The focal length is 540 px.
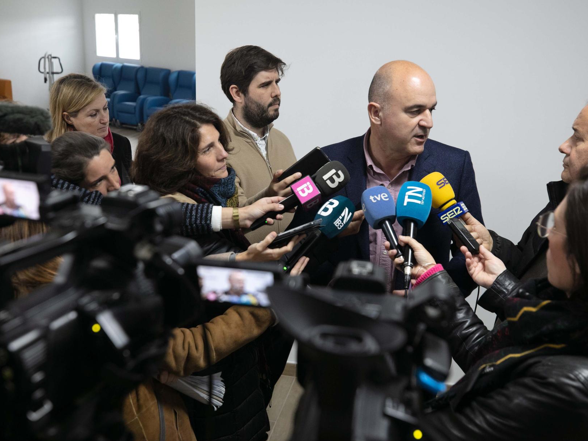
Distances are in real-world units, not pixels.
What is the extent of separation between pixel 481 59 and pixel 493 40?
0.09 meters

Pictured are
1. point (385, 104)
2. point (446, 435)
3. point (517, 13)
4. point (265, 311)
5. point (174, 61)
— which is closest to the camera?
point (446, 435)

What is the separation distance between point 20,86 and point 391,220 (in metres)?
11.3

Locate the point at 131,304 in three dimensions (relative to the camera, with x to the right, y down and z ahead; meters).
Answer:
(-0.19, 0.10, 0.62)

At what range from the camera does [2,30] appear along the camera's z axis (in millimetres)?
10357

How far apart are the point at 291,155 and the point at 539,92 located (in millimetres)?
1174

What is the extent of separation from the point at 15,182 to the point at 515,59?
2353mm

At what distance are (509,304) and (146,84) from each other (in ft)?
33.9

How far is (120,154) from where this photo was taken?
8.74 ft

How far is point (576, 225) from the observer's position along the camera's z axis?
36.2 inches

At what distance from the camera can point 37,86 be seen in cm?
1125

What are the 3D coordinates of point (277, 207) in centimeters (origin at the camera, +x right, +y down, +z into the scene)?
(-5, -4, 166)

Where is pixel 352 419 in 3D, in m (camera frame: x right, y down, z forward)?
(0.06, 0.19, 0.53)

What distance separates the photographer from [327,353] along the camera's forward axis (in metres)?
0.50

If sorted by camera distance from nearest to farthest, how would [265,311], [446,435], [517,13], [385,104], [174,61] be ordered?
[446,435]
[265,311]
[385,104]
[517,13]
[174,61]

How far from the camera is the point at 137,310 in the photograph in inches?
24.7

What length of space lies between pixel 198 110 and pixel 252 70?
86 cm

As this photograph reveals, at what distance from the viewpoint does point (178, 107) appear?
69.0 inches

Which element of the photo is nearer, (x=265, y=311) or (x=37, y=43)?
(x=265, y=311)

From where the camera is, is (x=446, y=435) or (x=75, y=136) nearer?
(x=446, y=435)

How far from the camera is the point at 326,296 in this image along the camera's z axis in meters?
0.59

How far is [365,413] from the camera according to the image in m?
0.54

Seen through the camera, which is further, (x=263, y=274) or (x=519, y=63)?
(x=519, y=63)
